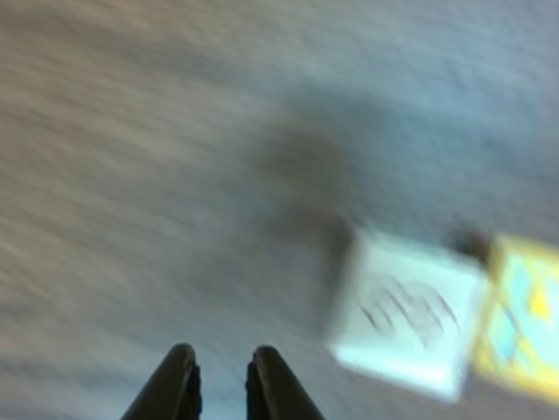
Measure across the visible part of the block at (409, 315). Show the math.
Physical size ≈ 3.1 cm
Opposite edges: (340, 295), (474, 334)
Size in pixels = √((474 − 340)² + (334 − 295)²) = 140 px
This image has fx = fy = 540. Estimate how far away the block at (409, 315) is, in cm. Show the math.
Depth = focal length × physical size / size in pixels = 540 × 3.1 / 140 = 12.0 cm
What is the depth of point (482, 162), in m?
0.147
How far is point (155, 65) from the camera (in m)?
0.163
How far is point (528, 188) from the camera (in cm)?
14.5
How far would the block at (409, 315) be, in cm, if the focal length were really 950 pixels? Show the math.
Depth = focal length × physical size / size in pixels = 950 × 3.1 / 140 = 21.0 cm
